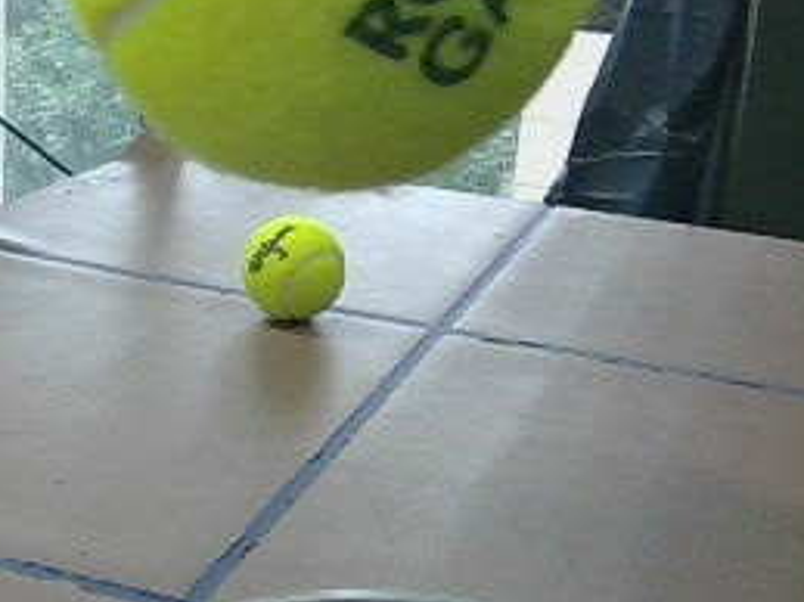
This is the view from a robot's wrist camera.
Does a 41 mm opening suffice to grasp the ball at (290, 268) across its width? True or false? false
